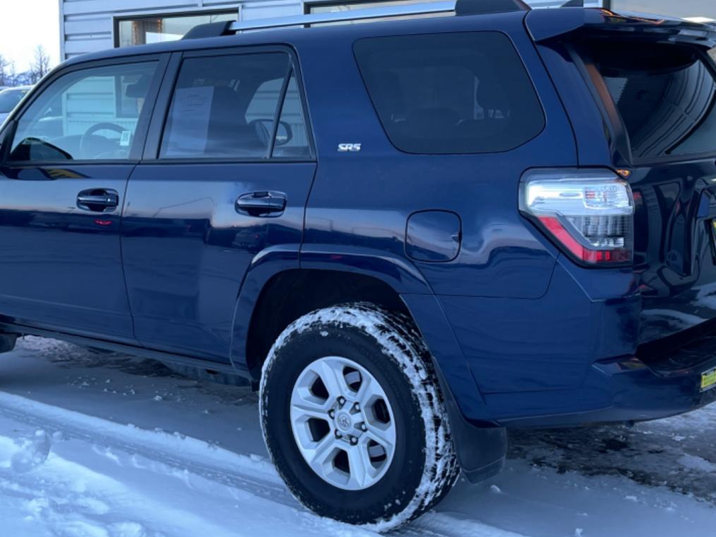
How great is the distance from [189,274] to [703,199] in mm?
1987

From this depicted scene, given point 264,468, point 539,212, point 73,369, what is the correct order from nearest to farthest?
point 539,212 → point 264,468 → point 73,369

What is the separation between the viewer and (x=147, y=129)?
170 inches

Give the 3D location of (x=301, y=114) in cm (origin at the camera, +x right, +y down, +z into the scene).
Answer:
(-22, -60, 380)

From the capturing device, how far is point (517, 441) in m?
4.71

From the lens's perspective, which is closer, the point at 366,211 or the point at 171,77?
the point at 366,211

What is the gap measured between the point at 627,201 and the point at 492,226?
0.42 metres

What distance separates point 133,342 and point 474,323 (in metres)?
1.76

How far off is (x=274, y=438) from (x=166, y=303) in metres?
0.79

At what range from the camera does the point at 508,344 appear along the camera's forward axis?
10.6ft

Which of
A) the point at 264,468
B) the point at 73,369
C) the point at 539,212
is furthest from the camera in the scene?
the point at 73,369

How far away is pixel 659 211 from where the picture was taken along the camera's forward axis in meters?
3.19

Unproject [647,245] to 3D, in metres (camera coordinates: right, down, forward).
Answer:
(0.91, -0.07, 3.14)

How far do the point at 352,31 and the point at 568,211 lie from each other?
1208 millimetres

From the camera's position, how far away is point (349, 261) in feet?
11.6

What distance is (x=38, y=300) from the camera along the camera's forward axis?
4.69 metres

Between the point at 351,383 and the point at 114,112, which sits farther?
the point at 114,112

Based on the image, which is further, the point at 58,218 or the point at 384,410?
the point at 58,218

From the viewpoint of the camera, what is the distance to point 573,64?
325 centimetres

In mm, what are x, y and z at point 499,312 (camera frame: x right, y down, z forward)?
(458, 142, 3232)

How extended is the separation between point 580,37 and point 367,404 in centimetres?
147

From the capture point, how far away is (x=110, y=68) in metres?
4.59

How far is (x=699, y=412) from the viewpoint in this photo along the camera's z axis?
5144 millimetres
